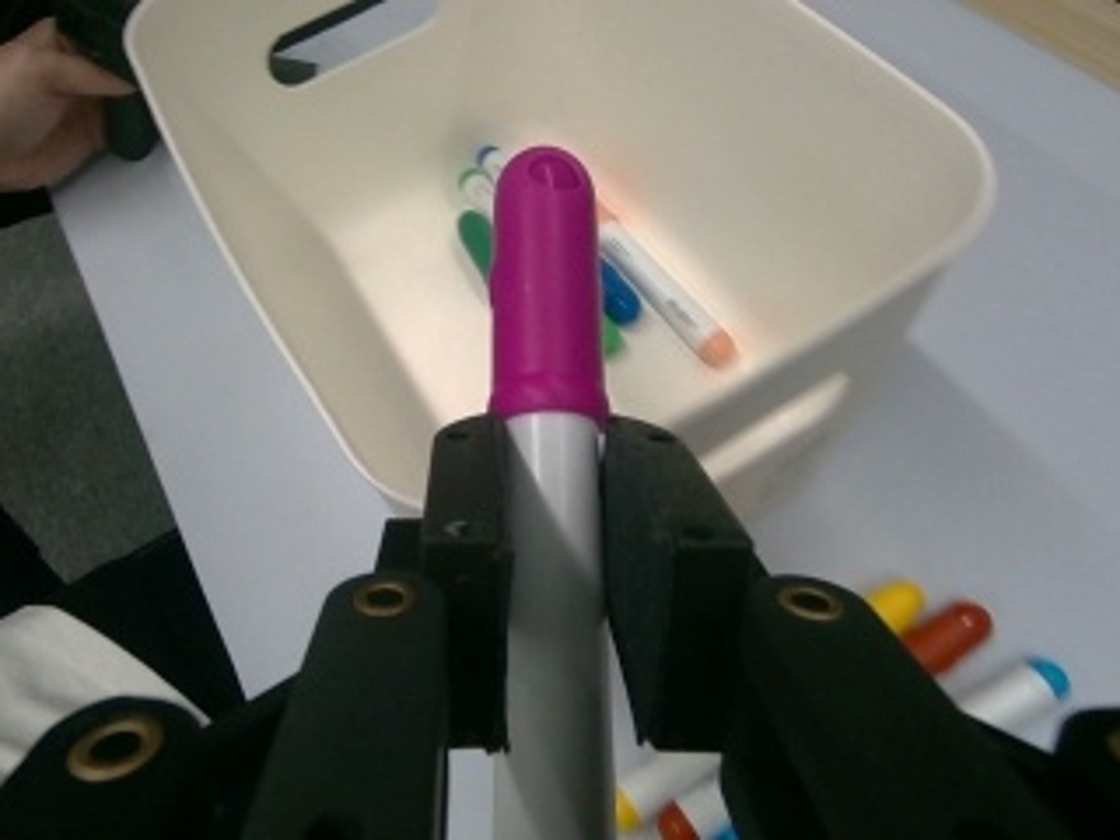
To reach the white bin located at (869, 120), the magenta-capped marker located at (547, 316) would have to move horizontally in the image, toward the right.
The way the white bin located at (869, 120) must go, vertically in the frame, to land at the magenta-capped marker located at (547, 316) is down.
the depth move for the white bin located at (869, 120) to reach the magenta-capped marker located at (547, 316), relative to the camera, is closer
